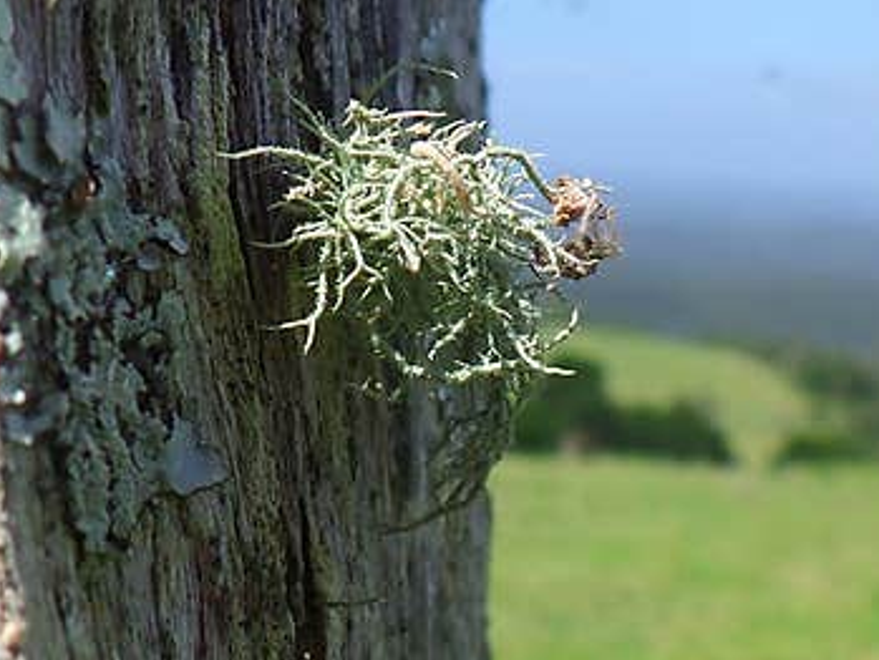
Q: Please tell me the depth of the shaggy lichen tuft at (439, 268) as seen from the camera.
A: approx. 10.2 inches
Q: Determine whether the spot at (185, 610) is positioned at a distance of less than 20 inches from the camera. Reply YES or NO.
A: YES
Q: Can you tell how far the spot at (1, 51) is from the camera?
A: approx. 8.6 inches
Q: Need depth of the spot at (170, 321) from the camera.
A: approx. 9.4 inches
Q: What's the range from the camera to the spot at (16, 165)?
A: approx. 8.7 inches
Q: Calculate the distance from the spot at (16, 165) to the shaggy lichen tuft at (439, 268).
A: approx. 2.5 inches
